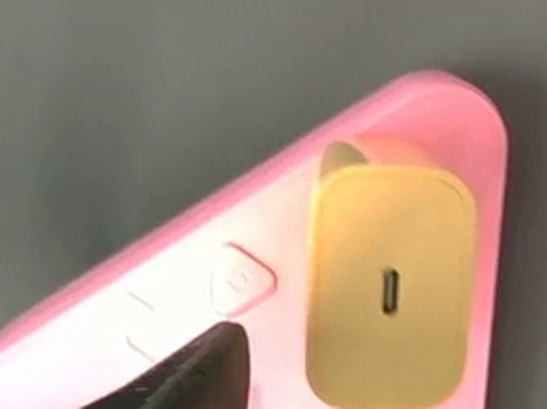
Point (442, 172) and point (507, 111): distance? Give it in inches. 3 in
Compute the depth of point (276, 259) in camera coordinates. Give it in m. 0.18 m
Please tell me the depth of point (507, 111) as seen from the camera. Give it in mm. 193 mm
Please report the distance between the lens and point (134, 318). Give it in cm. 18 cm
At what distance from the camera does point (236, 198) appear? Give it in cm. 18 cm
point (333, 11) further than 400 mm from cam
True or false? false
